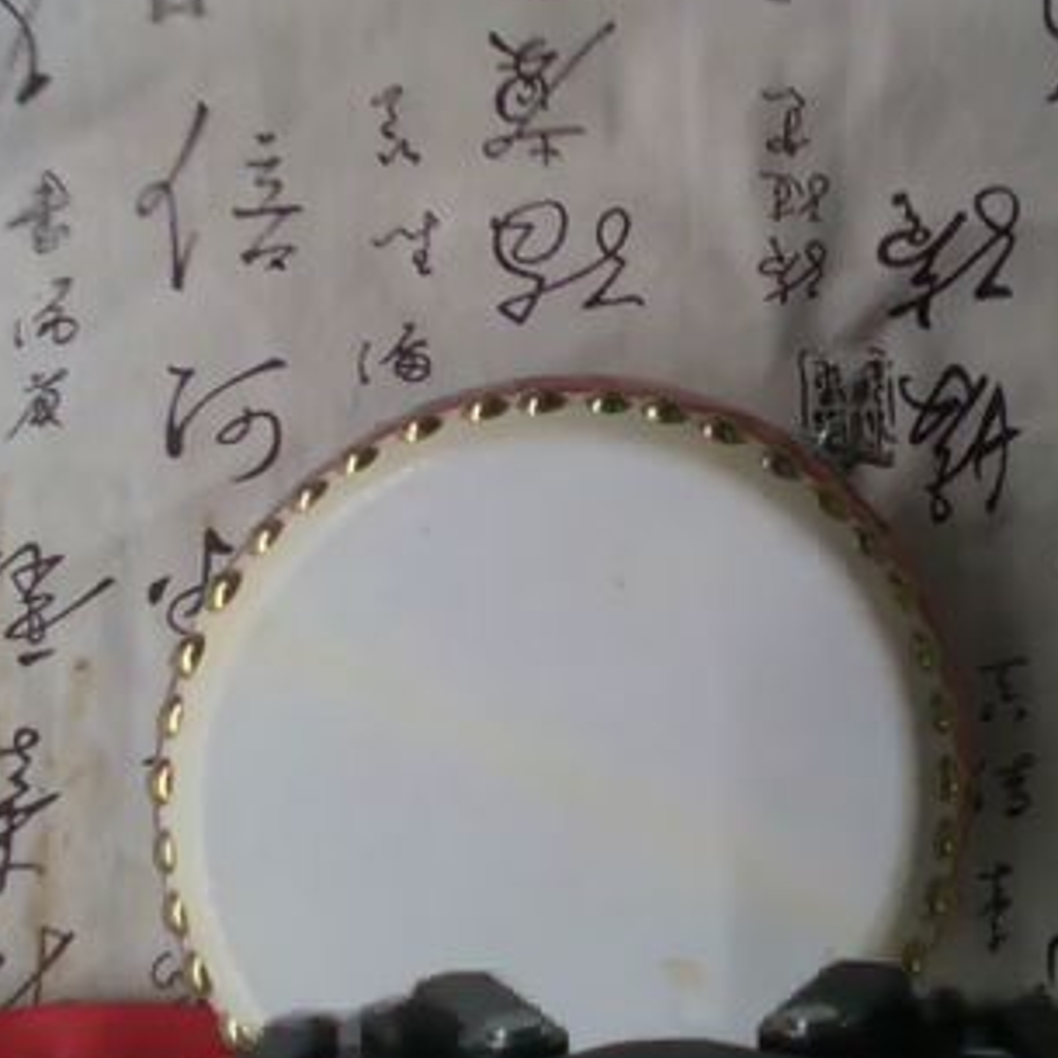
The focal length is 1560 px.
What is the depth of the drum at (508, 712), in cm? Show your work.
Real size ≈ 15.9 cm
Edges: (161, 712), (959, 712)
Size in pixels = 959 − 161 = 798 px
Distance from the camera = focal length × real size ÷ size in pixels = 1560 × 15.9 ÷ 798 = 31.1 cm
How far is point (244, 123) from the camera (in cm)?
42.3
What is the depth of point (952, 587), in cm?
42.1
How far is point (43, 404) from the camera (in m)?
0.425
